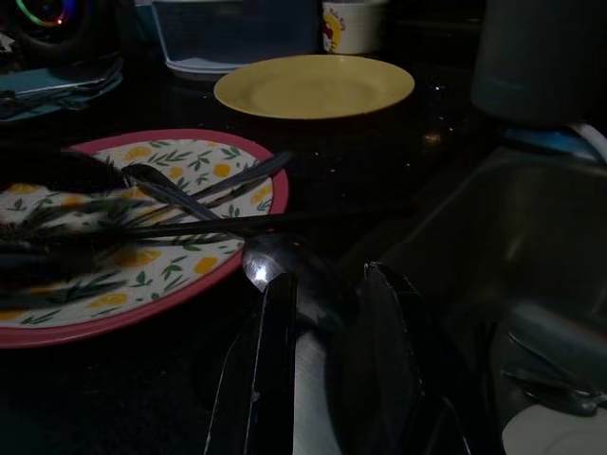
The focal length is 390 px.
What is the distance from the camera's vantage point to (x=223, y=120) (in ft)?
1.279

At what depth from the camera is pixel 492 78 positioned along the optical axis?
0.346m

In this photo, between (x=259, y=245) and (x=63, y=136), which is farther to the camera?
(x=63, y=136)

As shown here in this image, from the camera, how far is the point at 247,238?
21.3 cm

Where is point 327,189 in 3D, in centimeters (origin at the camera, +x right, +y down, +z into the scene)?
(2.0, -2.3, 28.5)

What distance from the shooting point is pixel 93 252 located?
8.77 inches

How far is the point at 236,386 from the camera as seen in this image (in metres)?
0.069

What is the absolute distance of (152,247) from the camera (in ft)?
0.738

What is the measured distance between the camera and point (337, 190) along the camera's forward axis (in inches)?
11.19

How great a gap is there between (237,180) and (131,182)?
0.076 m

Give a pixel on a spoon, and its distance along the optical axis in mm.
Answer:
[275, 261], 182 mm

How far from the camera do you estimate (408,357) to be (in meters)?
0.073

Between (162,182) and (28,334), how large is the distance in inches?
4.97

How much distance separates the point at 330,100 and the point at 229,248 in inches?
10.22

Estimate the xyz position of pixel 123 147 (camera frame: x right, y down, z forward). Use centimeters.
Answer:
(-14.4, -6.0, 31.3)

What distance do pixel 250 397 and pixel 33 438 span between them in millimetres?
144

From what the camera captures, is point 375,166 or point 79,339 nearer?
point 79,339

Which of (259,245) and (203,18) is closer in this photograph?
(259,245)
